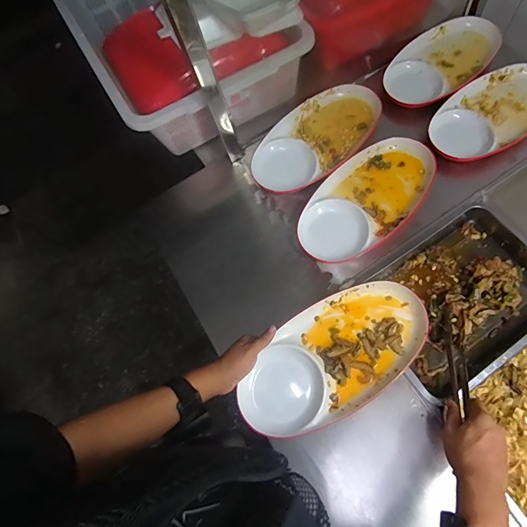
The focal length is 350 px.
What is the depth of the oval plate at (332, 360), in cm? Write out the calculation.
Opposite edges: (243, 418), (420, 299)
Physical span ≈ 36.2 cm
Apparent span = √((420 - 243)² + (418 - 299)²) = 213 px
Depth = focal length · physical span / apparent span = 350 · 36.2 / 213 = 59.5 cm
